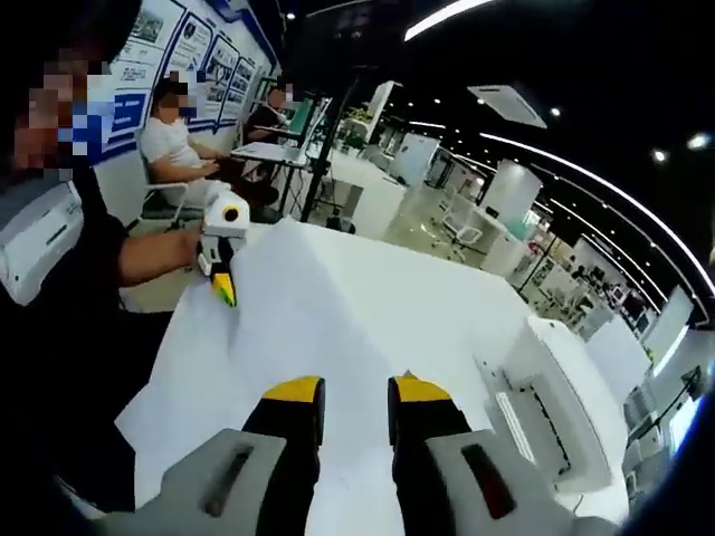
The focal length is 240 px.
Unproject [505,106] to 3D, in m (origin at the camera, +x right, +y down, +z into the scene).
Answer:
(2.089, -2.322, 2.176)

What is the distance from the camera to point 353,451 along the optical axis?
22.4 centimetres

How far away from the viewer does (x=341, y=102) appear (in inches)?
28.78

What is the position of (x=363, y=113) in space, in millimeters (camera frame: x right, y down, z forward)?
(107, -2352, 2913)

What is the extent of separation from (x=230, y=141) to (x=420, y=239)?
3721 mm

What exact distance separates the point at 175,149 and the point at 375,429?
62.83 inches

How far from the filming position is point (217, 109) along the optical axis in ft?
7.25

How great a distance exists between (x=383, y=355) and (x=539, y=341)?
291 millimetres

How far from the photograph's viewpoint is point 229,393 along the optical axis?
22.8 centimetres

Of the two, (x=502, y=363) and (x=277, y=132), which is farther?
(x=277, y=132)

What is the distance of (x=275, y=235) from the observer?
304 millimetres

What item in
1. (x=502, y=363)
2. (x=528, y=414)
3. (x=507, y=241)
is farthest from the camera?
(x=507, y=241)

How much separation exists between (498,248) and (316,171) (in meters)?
3.33

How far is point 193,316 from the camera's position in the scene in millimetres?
289

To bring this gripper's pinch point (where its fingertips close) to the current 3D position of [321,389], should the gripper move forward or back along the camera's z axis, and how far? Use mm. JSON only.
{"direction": "back", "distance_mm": 31}

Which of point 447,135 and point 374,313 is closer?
point 374,313

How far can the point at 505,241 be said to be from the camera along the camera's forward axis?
3093 mm

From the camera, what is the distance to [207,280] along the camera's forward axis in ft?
1.17

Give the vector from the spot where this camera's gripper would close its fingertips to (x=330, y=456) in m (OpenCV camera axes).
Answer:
(-0.042, 0.159, 0.083)

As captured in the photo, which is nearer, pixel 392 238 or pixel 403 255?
pixel 403 255

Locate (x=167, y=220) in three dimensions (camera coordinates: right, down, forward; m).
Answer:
(-1.132, -0.308, 1.045)

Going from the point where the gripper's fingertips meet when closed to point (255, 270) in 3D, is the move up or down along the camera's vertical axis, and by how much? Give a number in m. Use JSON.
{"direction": "up", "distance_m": 0.057}

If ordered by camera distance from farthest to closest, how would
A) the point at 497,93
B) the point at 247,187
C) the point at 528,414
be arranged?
1. the point at 497,93
2. the point at 247,187
3. the point at 528,414

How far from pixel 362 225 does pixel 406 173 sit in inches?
38.56

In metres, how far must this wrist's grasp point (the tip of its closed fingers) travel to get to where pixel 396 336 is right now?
0.32

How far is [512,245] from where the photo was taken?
300.1cm

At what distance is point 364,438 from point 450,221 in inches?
137.91
